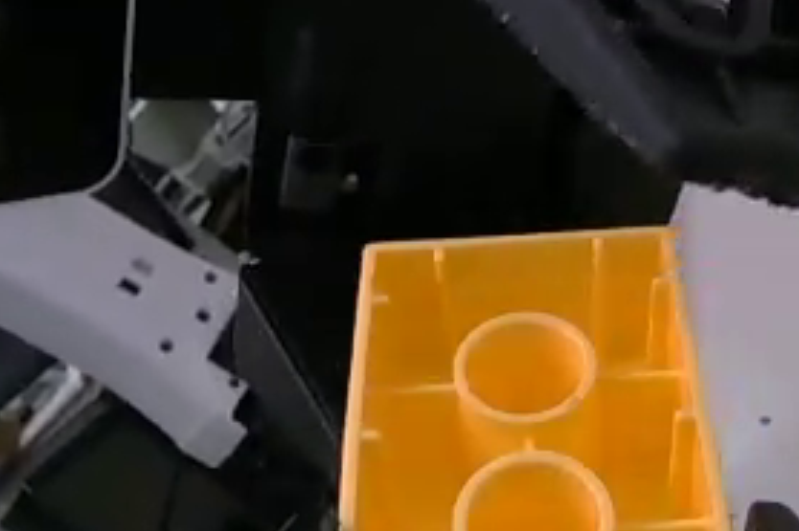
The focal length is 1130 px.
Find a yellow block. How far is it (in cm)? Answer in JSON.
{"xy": [501, 460], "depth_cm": 9.5}
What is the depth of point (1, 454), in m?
1.948
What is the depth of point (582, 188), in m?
0.184
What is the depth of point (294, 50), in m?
0.163
